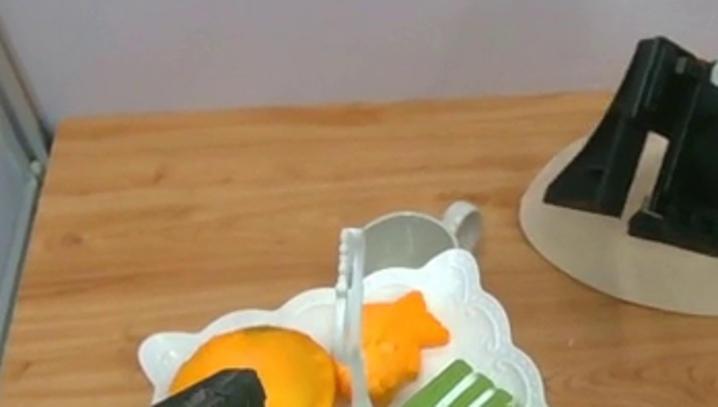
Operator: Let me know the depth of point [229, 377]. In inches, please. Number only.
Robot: 5.6
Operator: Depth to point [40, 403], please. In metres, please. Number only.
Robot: 0.672
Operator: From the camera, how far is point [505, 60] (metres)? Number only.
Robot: 0.840
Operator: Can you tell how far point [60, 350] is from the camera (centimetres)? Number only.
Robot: 70.3
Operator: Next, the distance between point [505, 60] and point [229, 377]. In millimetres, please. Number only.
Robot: 733
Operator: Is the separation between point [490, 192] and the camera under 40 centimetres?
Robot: no
